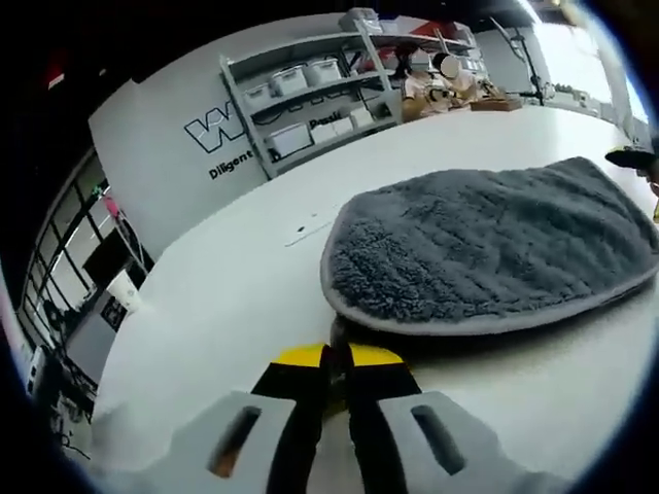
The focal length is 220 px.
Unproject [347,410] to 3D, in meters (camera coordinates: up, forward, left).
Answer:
(-0.087, 0.092, -0.007)

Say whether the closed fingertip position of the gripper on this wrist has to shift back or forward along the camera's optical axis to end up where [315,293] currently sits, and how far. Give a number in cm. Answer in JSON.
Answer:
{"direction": "forward", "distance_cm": 5.8}

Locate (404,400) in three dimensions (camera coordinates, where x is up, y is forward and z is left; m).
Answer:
(-0.055, 0.061, -0.025)

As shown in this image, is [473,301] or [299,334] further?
[299,334]

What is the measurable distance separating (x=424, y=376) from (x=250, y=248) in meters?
0.29

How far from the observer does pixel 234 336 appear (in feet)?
0.56

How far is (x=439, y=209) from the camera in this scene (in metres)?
0.14

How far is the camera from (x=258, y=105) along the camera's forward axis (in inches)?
64.28

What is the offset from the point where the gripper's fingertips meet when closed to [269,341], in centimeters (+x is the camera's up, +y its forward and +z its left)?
(-2.3, 3.0, 4.8)

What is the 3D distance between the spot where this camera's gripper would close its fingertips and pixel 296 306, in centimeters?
6.2

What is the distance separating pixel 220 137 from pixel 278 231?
91.65 inches

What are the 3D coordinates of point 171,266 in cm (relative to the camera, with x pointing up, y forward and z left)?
(-4.9, 45.2, 42.3)

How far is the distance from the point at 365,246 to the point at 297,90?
206.2cm

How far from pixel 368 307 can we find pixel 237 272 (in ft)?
0.76

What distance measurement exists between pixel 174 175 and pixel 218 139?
637mm

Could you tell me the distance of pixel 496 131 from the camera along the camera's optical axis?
1.327ft

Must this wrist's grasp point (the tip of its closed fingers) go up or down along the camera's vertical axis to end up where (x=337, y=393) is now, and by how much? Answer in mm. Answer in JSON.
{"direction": "down", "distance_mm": 31}

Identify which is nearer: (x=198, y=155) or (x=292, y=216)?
(x=292, y=216)

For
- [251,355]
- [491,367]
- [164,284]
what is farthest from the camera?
[164,284]

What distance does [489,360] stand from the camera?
8.2 cm

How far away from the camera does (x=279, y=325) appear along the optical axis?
0.543ft

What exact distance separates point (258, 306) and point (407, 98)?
5.082ft

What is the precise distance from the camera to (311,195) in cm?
42.2

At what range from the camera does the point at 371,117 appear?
2.21 m

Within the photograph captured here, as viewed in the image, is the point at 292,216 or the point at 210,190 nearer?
the point at 292,216

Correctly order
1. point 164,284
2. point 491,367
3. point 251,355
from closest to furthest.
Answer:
1. point 491,367
2. point 251,355
3. point 164,284

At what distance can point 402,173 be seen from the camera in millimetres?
345
